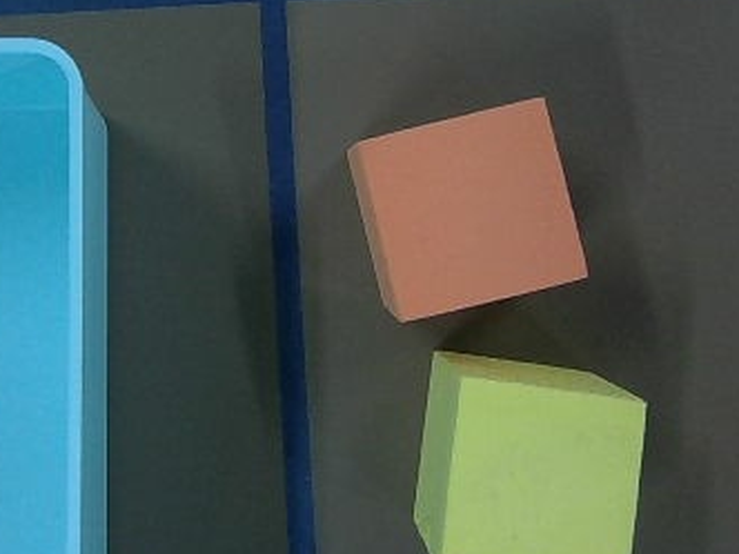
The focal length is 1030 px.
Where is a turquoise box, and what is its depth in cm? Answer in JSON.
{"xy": [83, 330], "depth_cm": 30.8}
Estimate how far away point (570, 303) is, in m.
0.392
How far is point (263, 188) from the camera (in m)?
0.396
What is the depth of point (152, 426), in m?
0.394
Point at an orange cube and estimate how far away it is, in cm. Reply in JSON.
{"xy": [470, 208], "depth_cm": 33.5}
